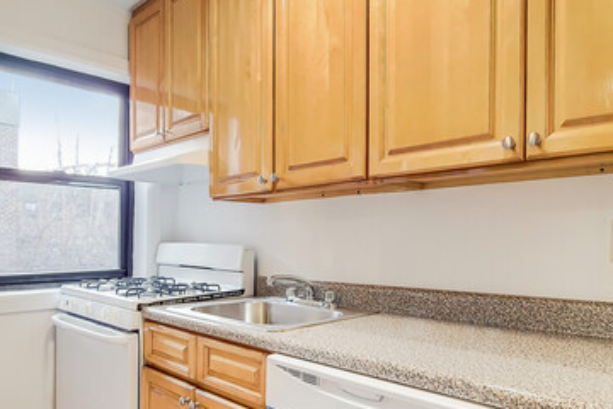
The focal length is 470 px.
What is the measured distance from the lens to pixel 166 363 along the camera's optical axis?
1660mm

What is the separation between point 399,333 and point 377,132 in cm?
61

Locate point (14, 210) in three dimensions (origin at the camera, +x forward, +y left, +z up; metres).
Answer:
(2.34, 1.49, -0.04)

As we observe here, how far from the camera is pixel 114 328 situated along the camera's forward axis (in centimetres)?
185

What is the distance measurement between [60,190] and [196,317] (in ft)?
4.70

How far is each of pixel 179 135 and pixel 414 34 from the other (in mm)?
1246

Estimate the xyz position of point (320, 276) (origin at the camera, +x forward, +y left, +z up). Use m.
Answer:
(2.03, -0.06, -0.32)

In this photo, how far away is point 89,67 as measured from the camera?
2541 mm

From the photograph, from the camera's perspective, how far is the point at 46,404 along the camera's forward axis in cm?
222

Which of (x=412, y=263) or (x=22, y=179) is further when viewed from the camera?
(x=22, y=179)

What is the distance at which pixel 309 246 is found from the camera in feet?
6.84

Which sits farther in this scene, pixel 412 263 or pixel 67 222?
pixel 67 222

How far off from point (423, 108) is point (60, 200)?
6.64 ft

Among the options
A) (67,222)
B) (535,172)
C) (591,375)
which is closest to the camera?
(591,375)

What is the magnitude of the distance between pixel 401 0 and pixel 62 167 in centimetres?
196

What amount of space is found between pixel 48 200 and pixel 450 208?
2035mm

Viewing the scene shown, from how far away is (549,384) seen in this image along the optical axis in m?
0.91

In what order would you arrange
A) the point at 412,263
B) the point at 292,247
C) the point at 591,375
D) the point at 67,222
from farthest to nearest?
1. the point at 67,222
2. the point at 292,247
3. the point at 412,263
4. the point at 591,375

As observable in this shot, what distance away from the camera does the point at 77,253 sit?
2.56 meters

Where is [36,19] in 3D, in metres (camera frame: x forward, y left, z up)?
(2.35, 1.32, 0.89)

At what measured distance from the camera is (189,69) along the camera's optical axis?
221 centimetres

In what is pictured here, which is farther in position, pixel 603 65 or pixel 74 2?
pixel 74 2

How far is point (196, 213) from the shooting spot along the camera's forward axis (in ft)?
8.66
